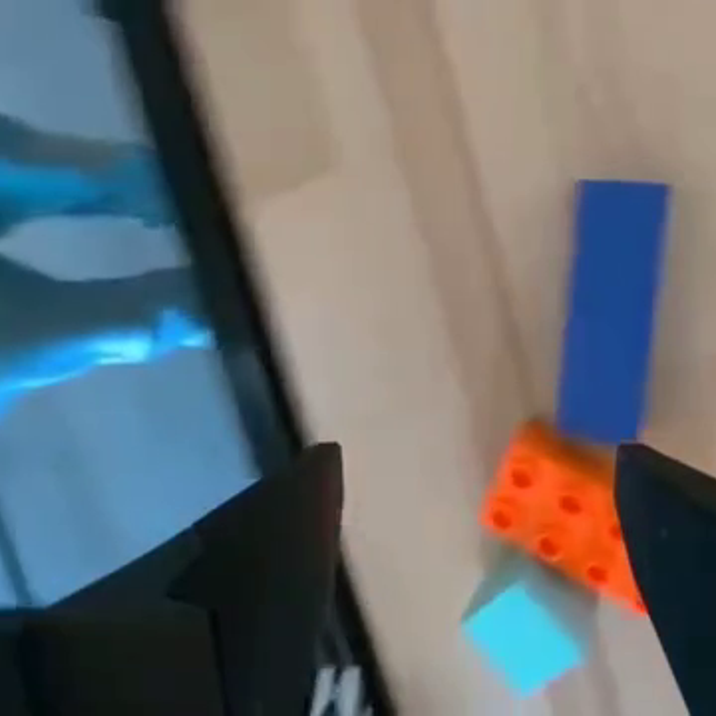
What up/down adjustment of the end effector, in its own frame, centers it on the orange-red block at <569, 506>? Down: 4.9cm
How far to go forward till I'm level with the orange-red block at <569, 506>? 6.0cm
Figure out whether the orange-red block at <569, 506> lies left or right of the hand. Right
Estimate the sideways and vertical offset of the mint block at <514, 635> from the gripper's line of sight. Right: 1.5cm; down: 8.9cm
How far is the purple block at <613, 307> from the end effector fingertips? 8.4cm
